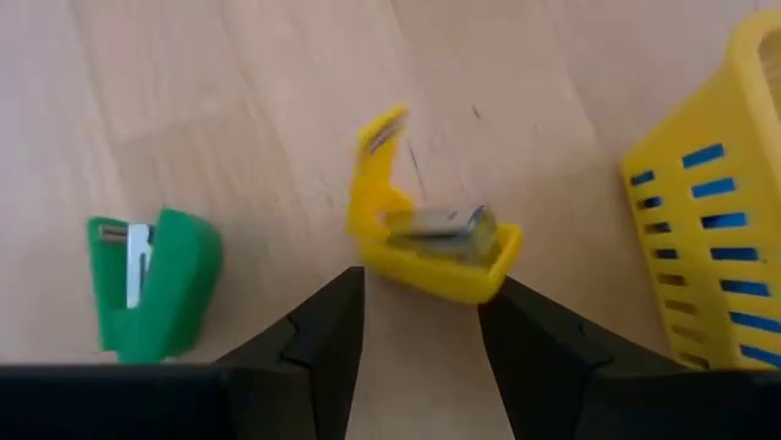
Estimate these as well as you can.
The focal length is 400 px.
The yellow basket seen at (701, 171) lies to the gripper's right.
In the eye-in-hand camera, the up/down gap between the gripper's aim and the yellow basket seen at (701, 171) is 3.6 cm up.
